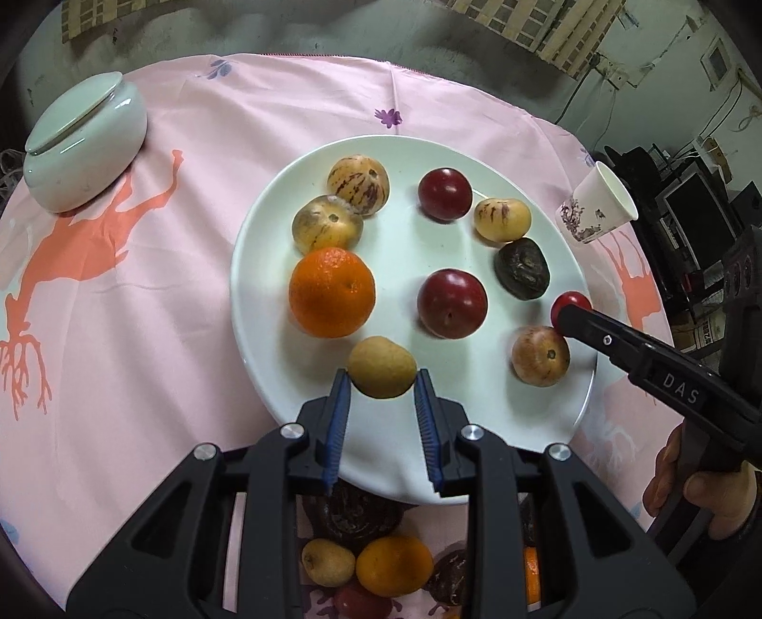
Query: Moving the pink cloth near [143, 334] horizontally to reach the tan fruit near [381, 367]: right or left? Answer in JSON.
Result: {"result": "right"}
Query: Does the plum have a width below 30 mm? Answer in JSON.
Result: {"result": false}
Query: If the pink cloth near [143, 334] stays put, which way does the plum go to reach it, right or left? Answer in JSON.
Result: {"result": "left"}
